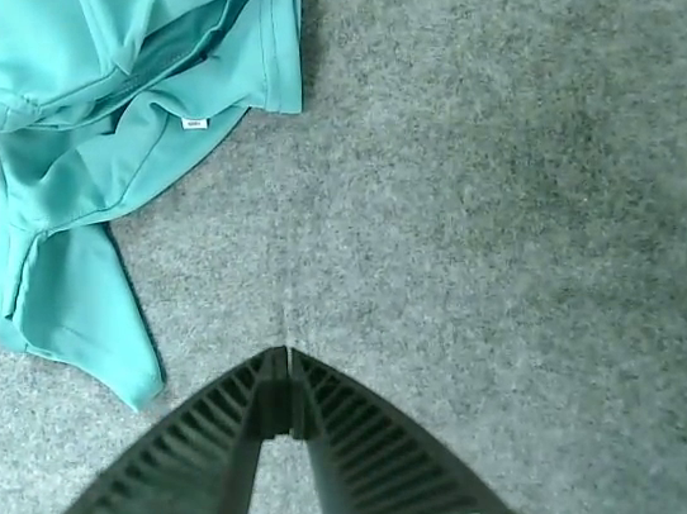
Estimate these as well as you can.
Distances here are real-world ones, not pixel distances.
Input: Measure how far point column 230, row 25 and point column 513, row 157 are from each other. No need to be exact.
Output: 13 centimeters
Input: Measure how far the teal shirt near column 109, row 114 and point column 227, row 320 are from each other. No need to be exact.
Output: 10 centimeters
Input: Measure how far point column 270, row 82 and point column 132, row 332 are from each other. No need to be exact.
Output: 12 centimeters
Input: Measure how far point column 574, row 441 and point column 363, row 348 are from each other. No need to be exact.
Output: 9 centimeters
